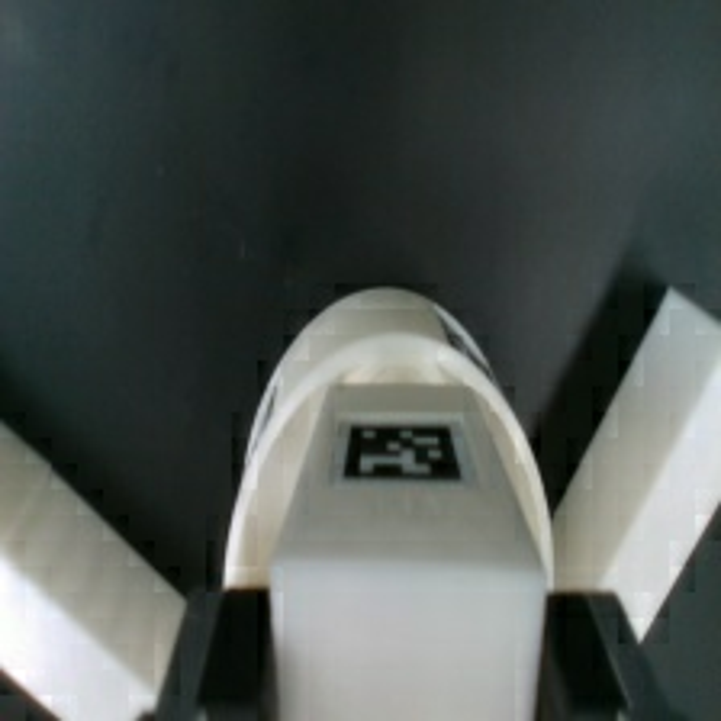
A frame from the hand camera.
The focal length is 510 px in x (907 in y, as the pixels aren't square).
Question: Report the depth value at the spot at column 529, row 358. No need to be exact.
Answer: around 7 in

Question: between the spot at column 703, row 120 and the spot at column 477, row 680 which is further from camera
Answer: the spot at column 703, row 120

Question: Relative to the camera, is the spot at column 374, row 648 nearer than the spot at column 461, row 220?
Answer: yes

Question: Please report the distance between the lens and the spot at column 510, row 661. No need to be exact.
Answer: around 3 in

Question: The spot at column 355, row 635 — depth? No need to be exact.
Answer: around 3 in

